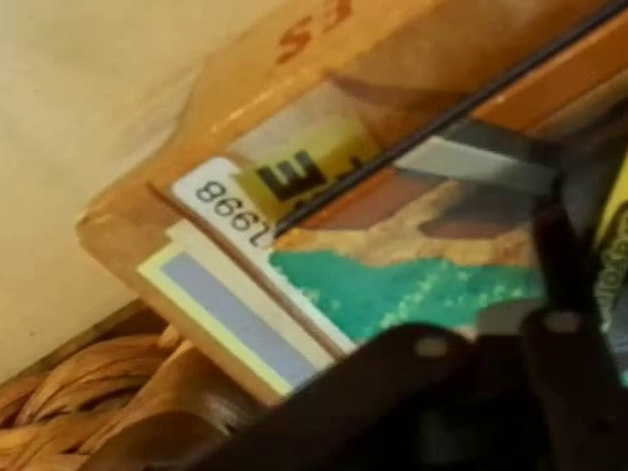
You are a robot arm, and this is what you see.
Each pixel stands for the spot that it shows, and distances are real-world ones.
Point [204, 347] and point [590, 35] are 10.5 cm apart.
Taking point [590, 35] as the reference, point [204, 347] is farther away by 5.6 cm.
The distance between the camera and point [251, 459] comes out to 10.1 cm.
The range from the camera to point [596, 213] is 16.0 cm.
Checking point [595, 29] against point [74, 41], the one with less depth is point [595, 29].
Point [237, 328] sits 19.6 cm from the camera.
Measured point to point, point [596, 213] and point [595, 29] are 3.4 cm apart.
